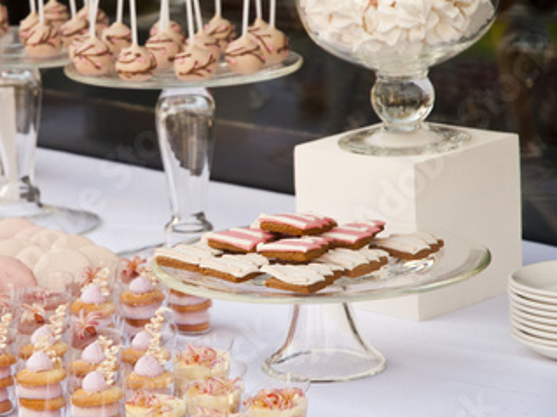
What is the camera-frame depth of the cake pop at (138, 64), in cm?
263.9
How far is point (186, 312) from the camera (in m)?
2.35
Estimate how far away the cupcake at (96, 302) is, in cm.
224.0
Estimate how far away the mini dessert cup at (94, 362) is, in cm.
193.2
